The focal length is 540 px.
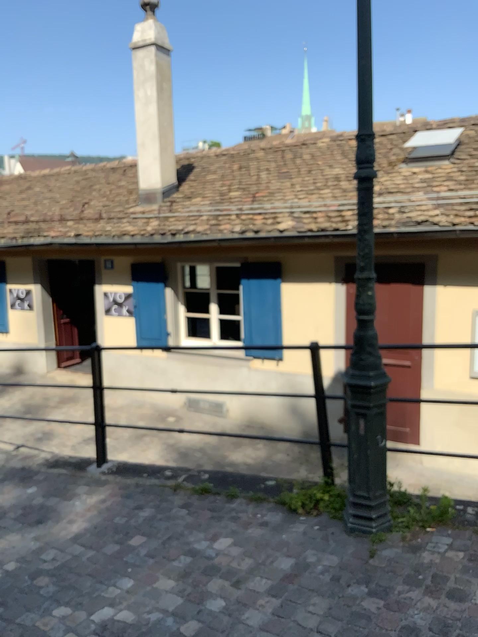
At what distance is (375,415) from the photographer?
9.17 ft

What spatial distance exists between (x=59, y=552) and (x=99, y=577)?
43cm

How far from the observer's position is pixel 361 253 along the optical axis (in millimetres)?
2777

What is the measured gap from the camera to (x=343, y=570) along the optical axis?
2.58m

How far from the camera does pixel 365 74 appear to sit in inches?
105

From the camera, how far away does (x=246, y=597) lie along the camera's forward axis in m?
2.48

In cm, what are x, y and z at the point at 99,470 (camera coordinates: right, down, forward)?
(-114, 125, 437)

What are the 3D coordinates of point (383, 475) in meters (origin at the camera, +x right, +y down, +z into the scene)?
(0.78, 0.86, 2.93)

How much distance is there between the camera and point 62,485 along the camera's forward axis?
13.6ft

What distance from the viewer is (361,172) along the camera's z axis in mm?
2691

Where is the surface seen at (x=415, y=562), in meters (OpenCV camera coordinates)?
(0.84, 1.18, 2.58)

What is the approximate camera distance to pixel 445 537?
9.12 feet

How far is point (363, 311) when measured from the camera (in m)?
2.77

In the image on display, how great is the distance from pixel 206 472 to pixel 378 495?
4.85 feet

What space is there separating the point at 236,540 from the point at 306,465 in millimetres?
920

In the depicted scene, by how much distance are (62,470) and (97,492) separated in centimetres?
72

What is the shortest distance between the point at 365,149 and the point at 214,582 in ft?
7.45

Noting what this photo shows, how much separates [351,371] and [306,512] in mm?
966
